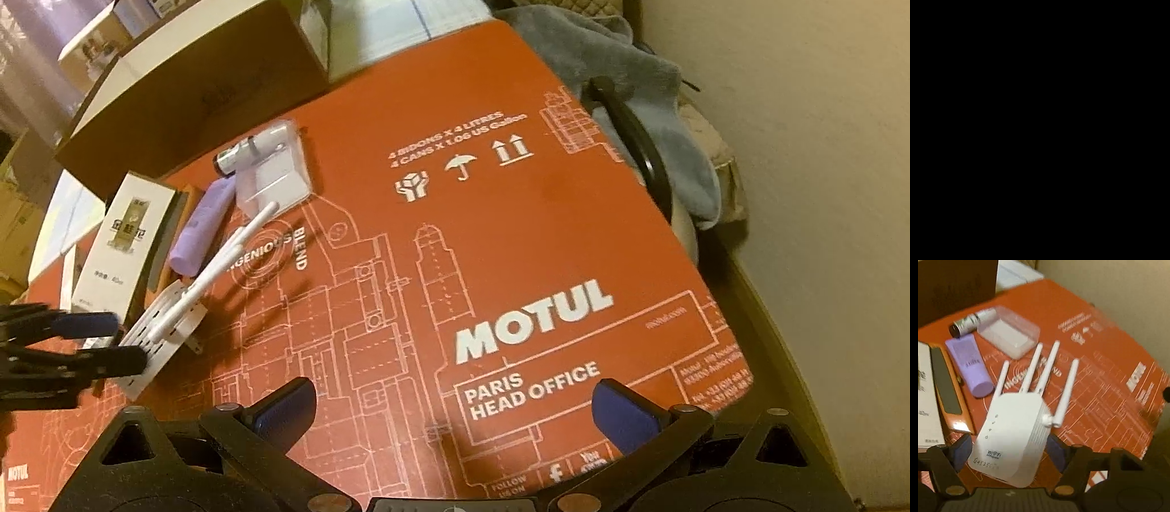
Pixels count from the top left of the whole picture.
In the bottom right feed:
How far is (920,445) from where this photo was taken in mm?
131

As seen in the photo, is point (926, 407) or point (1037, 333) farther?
point (1037, 333)

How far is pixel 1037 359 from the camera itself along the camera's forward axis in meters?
0.25

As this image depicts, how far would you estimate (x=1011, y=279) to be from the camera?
38.8 cm

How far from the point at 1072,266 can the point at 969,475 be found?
98.4cm

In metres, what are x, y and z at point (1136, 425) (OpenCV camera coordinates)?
(0.148, 0.059, 0.263)

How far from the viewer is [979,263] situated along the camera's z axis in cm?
24.2

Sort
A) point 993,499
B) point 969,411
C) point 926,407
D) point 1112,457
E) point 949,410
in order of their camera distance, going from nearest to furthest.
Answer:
point 993,499 < point 1112,457 < point 926,407 < point 949,410 < point 969,411

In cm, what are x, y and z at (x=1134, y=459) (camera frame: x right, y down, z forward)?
(4.7, 3.6, 8.1)

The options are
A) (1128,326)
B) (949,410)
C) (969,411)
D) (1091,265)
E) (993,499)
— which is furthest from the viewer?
(1128,326)

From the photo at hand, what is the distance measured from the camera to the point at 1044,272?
93.0cm

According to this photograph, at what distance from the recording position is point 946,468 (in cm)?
6.8

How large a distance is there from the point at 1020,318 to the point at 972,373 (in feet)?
0.42

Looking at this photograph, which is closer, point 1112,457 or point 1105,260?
point 1112,457

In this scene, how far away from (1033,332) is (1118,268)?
715 mm

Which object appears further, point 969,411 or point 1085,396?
point 1085,396

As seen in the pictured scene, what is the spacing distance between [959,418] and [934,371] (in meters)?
0.07

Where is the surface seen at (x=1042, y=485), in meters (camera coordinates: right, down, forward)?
(0.002, 0.110, 0.187)

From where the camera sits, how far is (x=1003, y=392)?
232 mm

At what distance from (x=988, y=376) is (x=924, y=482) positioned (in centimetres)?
14.2

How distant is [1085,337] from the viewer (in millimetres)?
334

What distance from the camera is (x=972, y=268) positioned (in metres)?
0.24

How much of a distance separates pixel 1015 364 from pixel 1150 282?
77.2 cm
